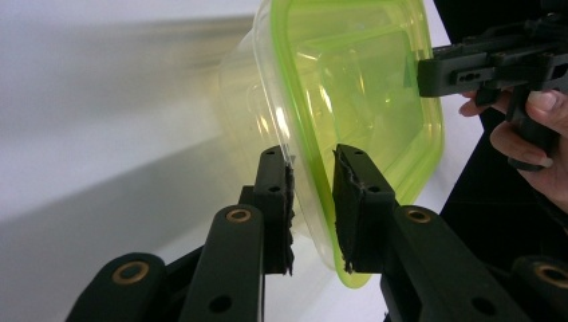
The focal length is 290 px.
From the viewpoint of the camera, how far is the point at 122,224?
104 millimetres

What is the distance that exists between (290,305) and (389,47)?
153mm

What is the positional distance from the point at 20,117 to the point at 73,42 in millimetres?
34

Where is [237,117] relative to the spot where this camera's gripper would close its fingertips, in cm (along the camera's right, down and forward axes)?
(-3.3, -2.9, 3.2)

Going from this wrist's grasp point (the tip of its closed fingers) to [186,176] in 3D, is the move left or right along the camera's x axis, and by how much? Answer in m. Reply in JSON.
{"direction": "left", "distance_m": 0.051}

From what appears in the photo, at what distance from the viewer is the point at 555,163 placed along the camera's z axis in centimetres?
22.8

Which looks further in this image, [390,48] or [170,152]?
[390,48]

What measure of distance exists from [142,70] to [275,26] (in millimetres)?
67

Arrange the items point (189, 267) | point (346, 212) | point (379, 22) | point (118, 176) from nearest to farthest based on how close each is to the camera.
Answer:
point (189, 267)
point (346, 212)
point (118, 176)
point (379, 22)

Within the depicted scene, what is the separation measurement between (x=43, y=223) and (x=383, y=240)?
0.102m

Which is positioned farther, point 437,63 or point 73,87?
point 437,63

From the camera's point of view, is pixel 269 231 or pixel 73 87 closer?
pixel 269 231

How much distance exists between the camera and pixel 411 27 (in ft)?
0.584

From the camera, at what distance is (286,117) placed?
91 millimetres

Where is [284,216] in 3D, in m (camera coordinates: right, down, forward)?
(0.000, 0.015, 0.077)

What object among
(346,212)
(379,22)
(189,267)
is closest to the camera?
(189,267)

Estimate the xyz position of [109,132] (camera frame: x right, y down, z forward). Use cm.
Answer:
(-6.5, -1.1, 10.8)

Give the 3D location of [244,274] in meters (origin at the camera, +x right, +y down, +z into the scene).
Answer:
(-0.007, 0.021, 0.053)

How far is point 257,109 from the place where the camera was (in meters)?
0.144

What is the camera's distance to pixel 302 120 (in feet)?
0.295

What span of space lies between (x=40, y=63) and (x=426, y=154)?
20.5cm

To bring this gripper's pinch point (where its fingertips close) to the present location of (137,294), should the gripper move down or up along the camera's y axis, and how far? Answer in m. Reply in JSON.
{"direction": "down", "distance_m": 0.016}

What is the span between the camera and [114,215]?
0.336ft

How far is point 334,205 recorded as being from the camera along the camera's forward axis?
0.094 m

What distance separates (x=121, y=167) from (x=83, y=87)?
3.2 cm

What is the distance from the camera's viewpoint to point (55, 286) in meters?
0.088

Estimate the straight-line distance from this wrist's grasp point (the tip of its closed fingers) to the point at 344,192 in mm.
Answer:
29
